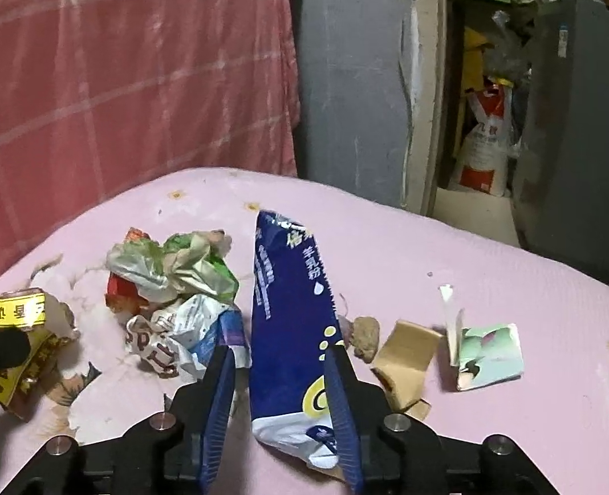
the depth at the spot at pixel 84,453? (in centimeters) No need to be exact. Reply in plain English.

About 6cm.

Which is at a greater distance from the camera, the spot at pixel 512,133 or the spot at pixel 487,348? Reply in plain English.

The spot at pixel 512,133.

Give me the depth of the spot at pixel 449,149. (in centimeters) No need to be exact. Reply in plain English.

Close to 137cm.

